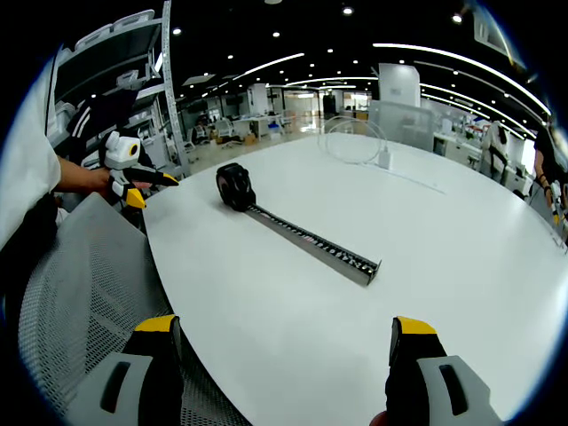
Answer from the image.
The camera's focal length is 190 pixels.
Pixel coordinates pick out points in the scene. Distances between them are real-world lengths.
straight-line distance point (216, 128) to point (374, 228)	5.587 m
closest between point (374, 228) and point (414, 177)	Point (374, 228)
more distant of point (296, 209) / point (192, 97)	Point (192, 97)
distance between point (297, 266) and point (275, 94)	6.414 m
point (297, 266) camera distance	0.226 m
sensor-to-point (275, 94) distance	5.000 m
estimated depth of point (216, 128)	4.621 m
